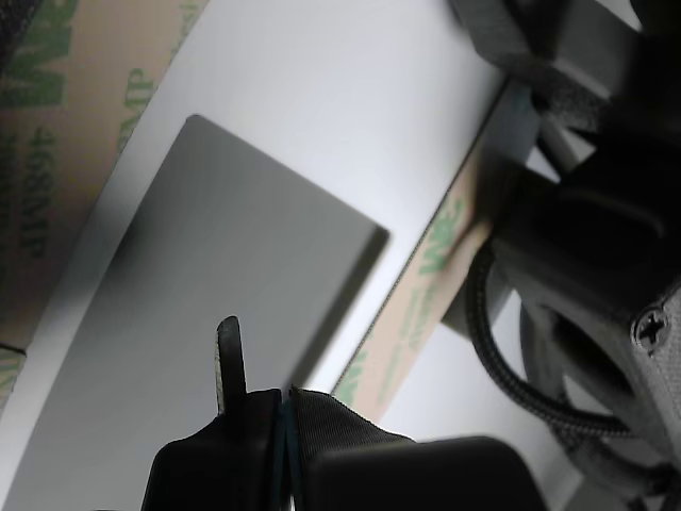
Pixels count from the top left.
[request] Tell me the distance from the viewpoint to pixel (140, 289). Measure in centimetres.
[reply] About 14.2 centimetres
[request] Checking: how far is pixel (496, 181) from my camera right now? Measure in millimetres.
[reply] About 217 millimetres
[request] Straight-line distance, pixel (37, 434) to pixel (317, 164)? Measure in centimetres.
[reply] About 8.6 centimetres
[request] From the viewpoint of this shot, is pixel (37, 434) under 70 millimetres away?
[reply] No
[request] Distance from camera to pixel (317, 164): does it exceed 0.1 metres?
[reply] Yes
